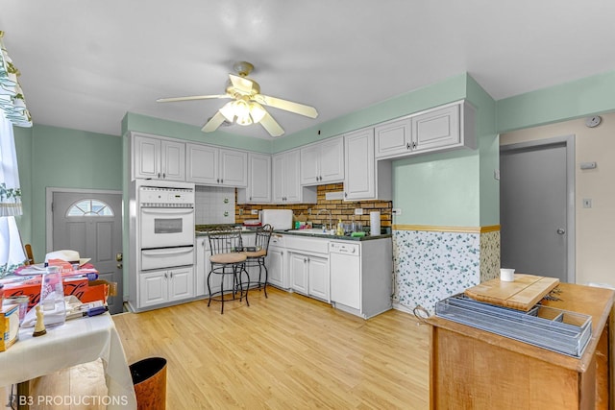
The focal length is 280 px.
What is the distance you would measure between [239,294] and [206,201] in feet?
5.27

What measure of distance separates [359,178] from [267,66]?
1.75m

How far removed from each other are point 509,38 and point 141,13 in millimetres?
2579

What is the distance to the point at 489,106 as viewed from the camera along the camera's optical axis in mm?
3045

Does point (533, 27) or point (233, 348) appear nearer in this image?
point (533, 27)

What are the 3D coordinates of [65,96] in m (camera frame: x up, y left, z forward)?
(1.18, 2.62, 3.03)

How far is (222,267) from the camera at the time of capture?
404cm

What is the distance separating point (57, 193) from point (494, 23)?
17.7 ft

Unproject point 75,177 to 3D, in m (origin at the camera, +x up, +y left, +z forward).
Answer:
(0.41, 3.43, 4.14)

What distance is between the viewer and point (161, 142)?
12.4ft

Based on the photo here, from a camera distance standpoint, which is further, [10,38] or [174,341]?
[174,341]

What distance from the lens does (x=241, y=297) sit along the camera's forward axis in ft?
12.6

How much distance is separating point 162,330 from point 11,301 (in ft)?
6.08

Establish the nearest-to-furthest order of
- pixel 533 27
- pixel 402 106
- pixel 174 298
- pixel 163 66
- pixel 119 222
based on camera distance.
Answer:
pixel 533 27 < pixel 163 66 < pixel 402 106 < pixel 174 298 < pixel 119 222

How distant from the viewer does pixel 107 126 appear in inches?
159

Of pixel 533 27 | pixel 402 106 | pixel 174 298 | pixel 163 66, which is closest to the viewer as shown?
pixel 533 27

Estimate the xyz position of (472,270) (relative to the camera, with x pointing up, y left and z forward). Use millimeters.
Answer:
(-662, -1671, 2842)

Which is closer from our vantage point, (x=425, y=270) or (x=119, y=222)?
(x=425, y=270)

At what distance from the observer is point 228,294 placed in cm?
418

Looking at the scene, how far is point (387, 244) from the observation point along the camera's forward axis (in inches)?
139

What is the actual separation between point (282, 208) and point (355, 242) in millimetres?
2295

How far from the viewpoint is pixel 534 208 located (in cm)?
388

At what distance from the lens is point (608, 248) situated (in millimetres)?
3240
